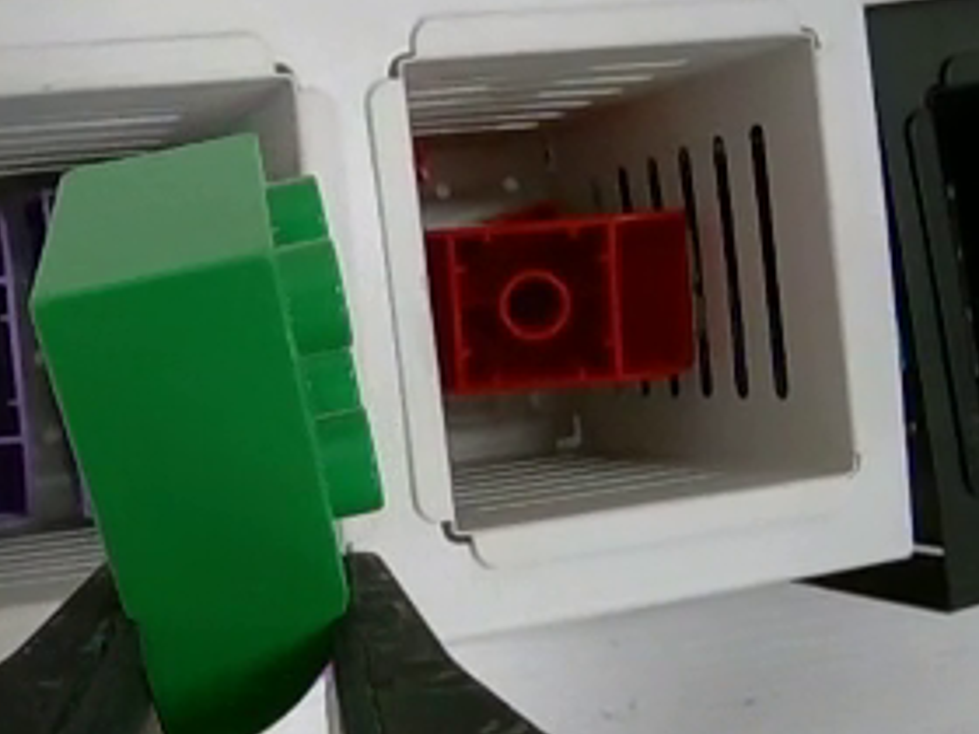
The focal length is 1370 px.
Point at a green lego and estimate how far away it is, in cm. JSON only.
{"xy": [190, 305], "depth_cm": 10.6}
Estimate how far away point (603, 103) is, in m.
0.279
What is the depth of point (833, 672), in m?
0.382
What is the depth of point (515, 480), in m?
0.285
